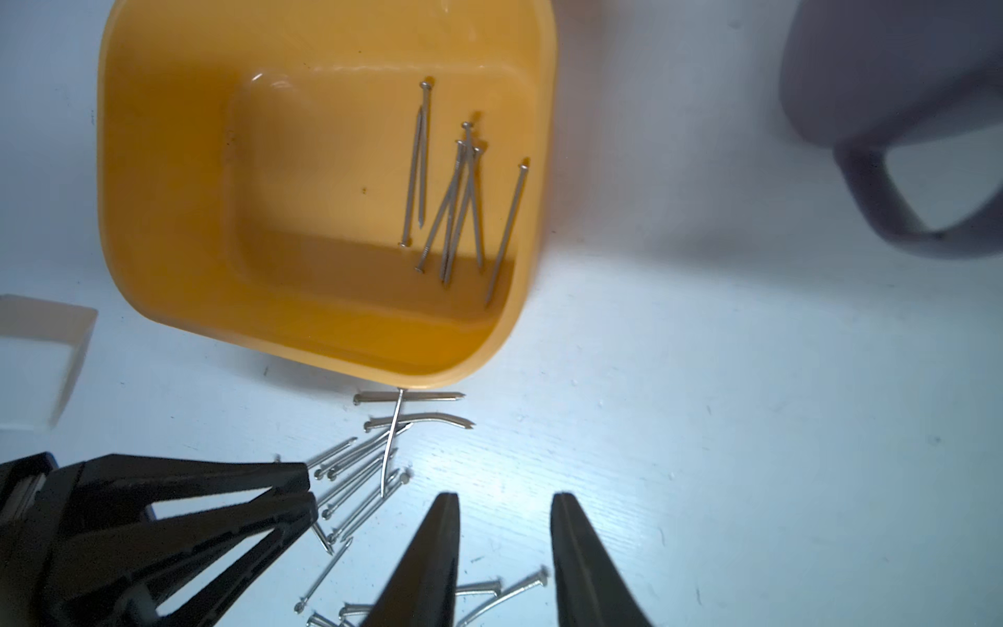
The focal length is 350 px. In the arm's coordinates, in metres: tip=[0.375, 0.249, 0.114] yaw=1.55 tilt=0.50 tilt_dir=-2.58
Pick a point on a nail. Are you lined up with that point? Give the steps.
Nail: pixel (503, 246)
Going straight down, the gripper lands at: (558, 399)
Offset right in the picture ≈ -0.031 m
Offset up in the picture ≈ 0.078 m
Picture right, in the arm's axes = (cos(yaw), sin(yaw)) = (cos(1.55), sin(1.55)) = (0.021, 1.000)
Picture up, in the arm's axes = (-sin(yaw), cos(yaw)) = (-1.000, 0.021)
Move = offset right × picture right + offset up × picture up = -0.031 × (0.021, 1.000) + 0.078 × (-1.000, 0.021) = (-0.079, -0.029) m
Target = tip + move = (0.375, 0.249) + (-0.079, -0.029) = (0.296, 0.220) m
Distance to move = √((-0.079)² + (-0.029)²) = 0.084 m
Lined up (within 0.02 m)? 0.084 ≥ 0.02, so no
